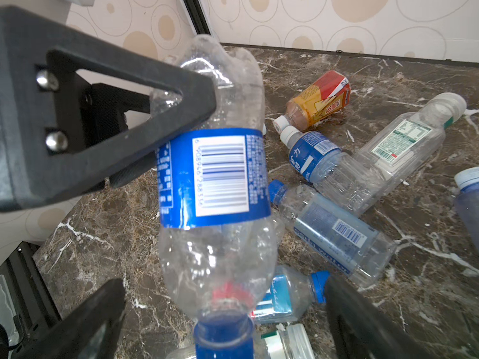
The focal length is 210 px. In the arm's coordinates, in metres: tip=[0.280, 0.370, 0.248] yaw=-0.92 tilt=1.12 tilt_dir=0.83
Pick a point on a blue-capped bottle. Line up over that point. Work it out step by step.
Blue-capped bottle: pixel (221, 233)
Going straight down, the gripper lands at: (222, 288)
Gap right in the picture ≈ 0.006 m
Gap up in the picture ≈ 0.017 m
Picture right, in the arm's axes = (cos(yaw), sin(yaw)) = (cos(-0.92), sin(-0.92)) = (0.606, -0.796)
Picture up, in the arm's axes = (-sin(yaw), cos(yaw)) = (0.796, 0.606)
Move = gap right × picture right + gap up × picture up = 0.006 × (0.606, -0.796) + 0.017 × (0.796, 0.606) = (0.017, 0.006) m
Target = tip + move = (0.280, 0.370) + (0.017, 0.006) = (0.297, 0.376) m
Distance to move = √(0.017² + 0.006²) = 0.018 m
Lined up before the move (within 0.02 m)? 0.018 < 0.02, so yes
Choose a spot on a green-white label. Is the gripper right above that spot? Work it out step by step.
Green-white label: pixel (407, 135)
Going straight down, the gripper lands at: (222, 288)
Gap right in the picture ≈ 0.191 m
Gap up in the picture ≈ 0.175 m
Picture right, in the arm's axes = (cos(yaw), sin(yaw)) = (cos(-0.92), sin(-0.92)) = (0.606, -0.796)
Picture up, in the arm's axes = (-sin(yaw), cos(yaw)) = (0.796, 0.606)
Move = gap right × picture right + gap up × picture up = 0.191 × (0.606, -0.796) + 0.175 × (0.796, 0.606) = (0.255, -0.046) m
Target = tip + move = (0.280, 0.370) + (0.255, -0.046) = (0.535, 0.324) m
Distance to move = √(0.255² + (-0.046)²) = 0.259 m
Lined up (within 0.02 m)? 0.259 ≥ 0.02, so no
